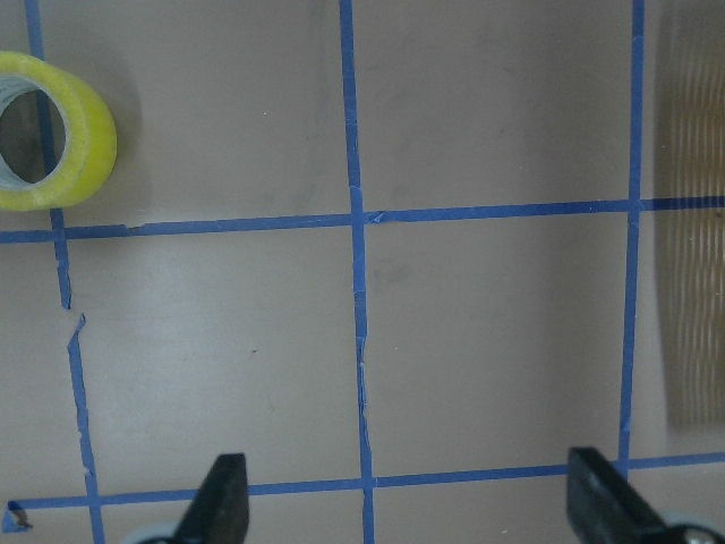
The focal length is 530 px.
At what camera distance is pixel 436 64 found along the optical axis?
1.391 feet

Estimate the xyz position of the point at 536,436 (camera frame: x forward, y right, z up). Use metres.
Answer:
(0.481, 0.157, -0.150)

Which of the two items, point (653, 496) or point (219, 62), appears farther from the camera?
point (653, 496)

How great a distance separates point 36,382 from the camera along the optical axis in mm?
449

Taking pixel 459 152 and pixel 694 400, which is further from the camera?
pixel 694 400

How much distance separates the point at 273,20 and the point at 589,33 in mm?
254

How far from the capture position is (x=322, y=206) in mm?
438

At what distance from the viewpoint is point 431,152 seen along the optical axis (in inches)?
17.14

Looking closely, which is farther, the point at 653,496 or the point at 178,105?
the point at 653,496

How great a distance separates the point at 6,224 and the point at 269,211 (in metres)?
0.214

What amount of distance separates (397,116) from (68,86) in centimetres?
24.2

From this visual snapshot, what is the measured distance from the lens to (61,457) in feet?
1.512

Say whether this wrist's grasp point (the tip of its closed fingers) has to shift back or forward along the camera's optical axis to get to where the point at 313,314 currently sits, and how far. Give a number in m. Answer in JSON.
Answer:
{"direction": "forward", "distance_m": 0.292}

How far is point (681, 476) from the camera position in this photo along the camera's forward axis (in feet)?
1.623

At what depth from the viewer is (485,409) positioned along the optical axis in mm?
474

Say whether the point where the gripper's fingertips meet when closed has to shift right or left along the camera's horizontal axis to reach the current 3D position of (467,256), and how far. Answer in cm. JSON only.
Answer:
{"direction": "right", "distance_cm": 7.6}

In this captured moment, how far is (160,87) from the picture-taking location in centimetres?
41.7

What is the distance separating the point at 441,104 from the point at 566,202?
13.5cm

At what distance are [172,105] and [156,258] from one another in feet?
0.408

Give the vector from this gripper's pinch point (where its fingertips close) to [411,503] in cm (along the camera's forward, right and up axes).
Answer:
(32.5, 3.1, -15.6)

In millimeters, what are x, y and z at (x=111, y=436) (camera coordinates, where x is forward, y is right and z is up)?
(460, -222, -144)

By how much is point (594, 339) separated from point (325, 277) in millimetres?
245

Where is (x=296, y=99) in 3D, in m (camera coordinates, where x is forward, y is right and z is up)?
(0.423, -0.055, 0.139)

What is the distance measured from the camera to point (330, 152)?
0.431m

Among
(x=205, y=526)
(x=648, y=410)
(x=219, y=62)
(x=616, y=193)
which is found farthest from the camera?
(x=648, y=410)

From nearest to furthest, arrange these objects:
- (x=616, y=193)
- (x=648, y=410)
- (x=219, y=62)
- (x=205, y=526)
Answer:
(x=205, y=526), (x=219, y=62), (x=616, y=193), (x=648, y=410)

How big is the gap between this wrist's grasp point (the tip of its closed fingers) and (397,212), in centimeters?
30.2
